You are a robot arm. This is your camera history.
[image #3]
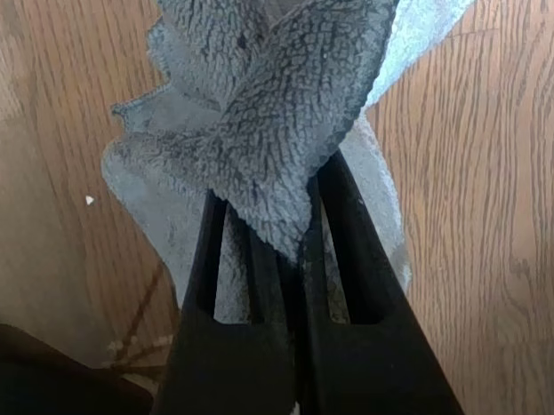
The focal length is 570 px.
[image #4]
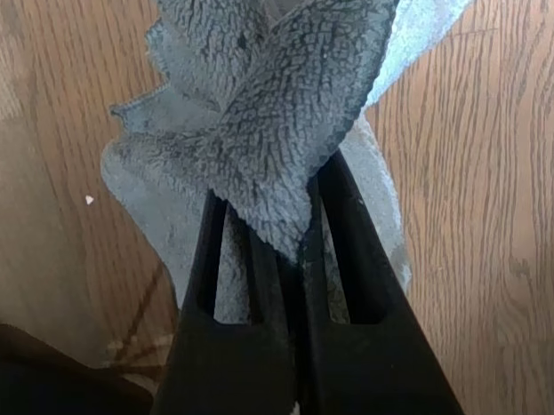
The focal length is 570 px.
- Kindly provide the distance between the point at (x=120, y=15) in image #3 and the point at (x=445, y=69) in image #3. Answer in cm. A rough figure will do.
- I get 25 cm.
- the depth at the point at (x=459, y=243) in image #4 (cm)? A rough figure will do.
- Maybe 54 cm.
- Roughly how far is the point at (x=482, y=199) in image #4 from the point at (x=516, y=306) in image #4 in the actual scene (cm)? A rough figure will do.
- Just about 13 cm.
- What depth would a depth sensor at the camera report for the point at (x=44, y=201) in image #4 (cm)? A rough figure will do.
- It's 49 cm away.
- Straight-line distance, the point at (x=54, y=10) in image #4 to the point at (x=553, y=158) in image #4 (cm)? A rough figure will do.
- My estimate is 42 cm.
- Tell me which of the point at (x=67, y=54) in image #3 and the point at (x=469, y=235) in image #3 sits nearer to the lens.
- Going with the point at (x=67, y=54) in image #3.
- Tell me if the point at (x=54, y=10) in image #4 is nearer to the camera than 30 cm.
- Nope
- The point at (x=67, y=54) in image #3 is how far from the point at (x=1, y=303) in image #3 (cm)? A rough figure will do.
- Best guess: 25 cm.
